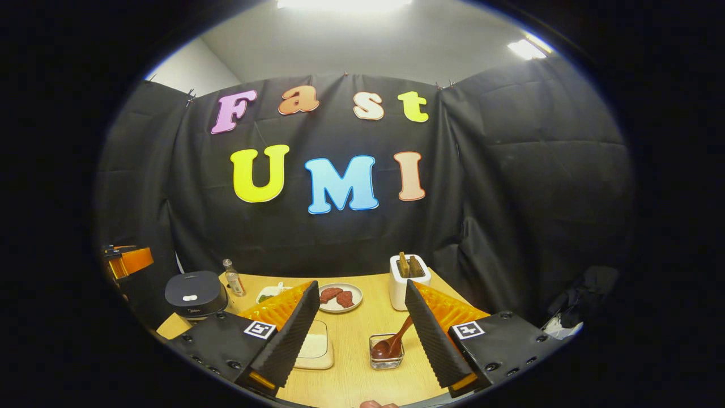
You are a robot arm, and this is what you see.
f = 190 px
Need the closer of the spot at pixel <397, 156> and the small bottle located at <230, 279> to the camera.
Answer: The small bottle located at <230, 279> is the nearer one.
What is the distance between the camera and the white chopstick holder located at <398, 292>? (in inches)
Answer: About 21.4 inches.
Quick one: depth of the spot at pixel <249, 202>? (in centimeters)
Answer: Its depth is about 79.6 centimeters.
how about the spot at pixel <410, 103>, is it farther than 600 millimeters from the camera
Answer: yes
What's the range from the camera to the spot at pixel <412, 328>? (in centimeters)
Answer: 45.3 centimeters, roughly.
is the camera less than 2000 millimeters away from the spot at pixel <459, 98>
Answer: yes
